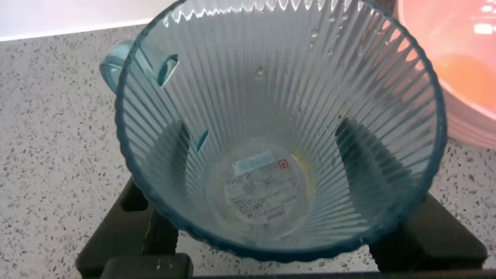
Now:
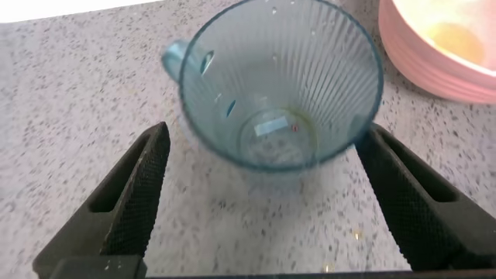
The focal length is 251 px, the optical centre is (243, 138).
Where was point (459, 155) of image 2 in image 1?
[477, 202]
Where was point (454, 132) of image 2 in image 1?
[470, 175]
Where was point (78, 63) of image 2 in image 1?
[68, 86]
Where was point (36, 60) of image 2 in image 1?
[24, 81]
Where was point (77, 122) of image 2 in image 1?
[63, 150]
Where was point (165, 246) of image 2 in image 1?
out of view
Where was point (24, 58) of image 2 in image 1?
[12, 79]
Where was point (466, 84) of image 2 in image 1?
[488, 133]
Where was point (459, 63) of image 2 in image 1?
[483, 113]
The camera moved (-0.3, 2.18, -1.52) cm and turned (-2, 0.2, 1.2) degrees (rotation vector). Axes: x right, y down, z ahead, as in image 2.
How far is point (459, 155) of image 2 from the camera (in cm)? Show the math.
In image 1: (477, 202)
Lens distortion: small
With the camera's turn undone = (477, 202) rotated by (2, -0.2, -1.2) degrees = (475, 188)
Shift in y = 188 - 155 = 33 px
Pixels from centre = 188 - 138 = 50 px
Depth = (focal length * move down - pixels from centre * move ahead) / shift = (251 * 2.18 - 50 * (-1.52)) / 33 = (547.18 - (-76)) / 33 = 623.18 / 33 = 18.9 cm
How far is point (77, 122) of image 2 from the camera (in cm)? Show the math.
In image 1: (63, 150)
Lens distortion: small
With the camera's turn undone = (63, 150) rotated by (2, -0.2, -1.2) degrees = (62, 145)
Shift in y = 145 - 122 = 23 px
Pixels from centre = 145 - 138 = 7 px
Depth = (focal length * move down - pixels from centre * move ahead) / shift = (251 * 2.18 - 7 * (-1.52)) / 23 = (547.18 - (-10.64)) / 23 = 557.82 / 23 = 24.3 cm
